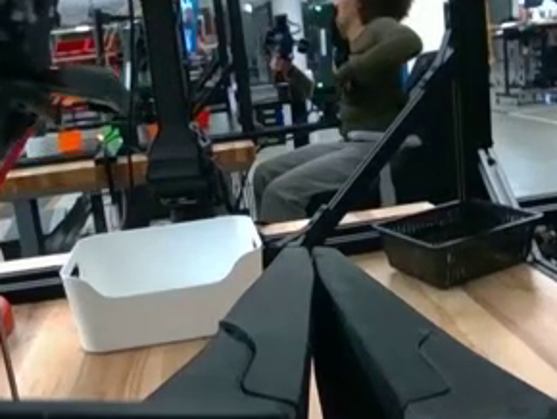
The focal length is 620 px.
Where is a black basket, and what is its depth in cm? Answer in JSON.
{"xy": [456, 243], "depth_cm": 64.1}
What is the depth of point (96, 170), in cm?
173.0
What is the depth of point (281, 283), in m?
0.088
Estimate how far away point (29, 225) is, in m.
1.821
